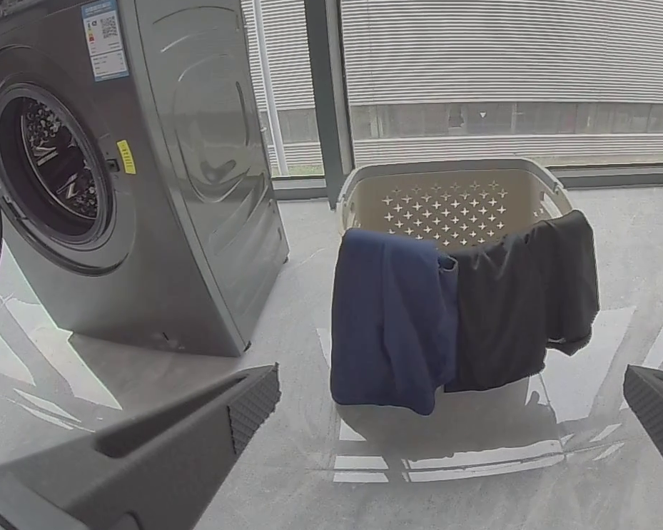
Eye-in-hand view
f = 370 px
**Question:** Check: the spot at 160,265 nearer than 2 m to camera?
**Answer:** Yes.

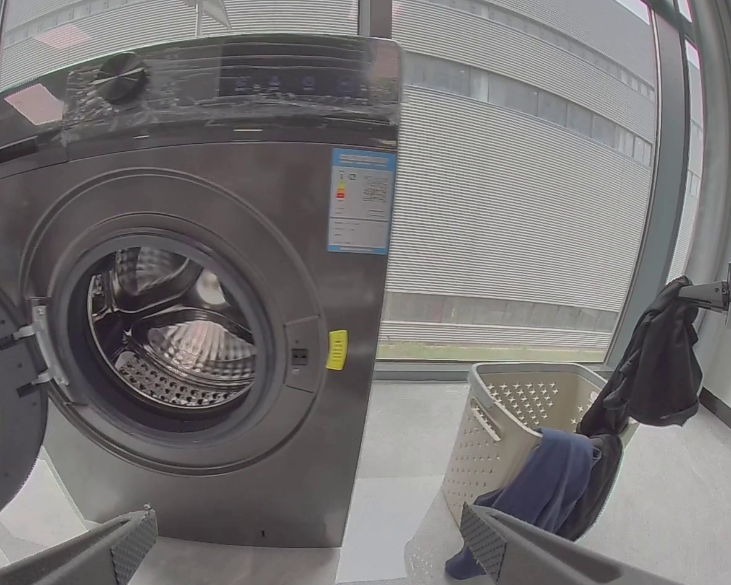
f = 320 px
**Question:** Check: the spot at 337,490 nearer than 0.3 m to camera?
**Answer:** No.

